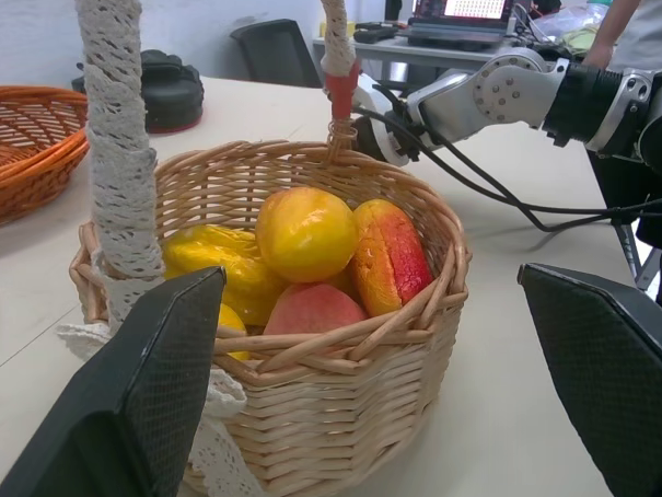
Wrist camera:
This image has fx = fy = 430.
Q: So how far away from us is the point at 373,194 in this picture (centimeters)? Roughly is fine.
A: I'd estimate 30 centimeters.
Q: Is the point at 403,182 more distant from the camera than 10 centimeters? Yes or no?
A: Yes
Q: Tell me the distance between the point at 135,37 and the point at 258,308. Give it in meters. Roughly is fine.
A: About 0.18 meters apart.
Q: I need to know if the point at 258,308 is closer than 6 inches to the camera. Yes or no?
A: No
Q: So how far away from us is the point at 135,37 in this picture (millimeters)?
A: I'd say 106 millimeters.
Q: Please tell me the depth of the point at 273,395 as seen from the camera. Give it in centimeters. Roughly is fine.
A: Close to 14 centimeters.
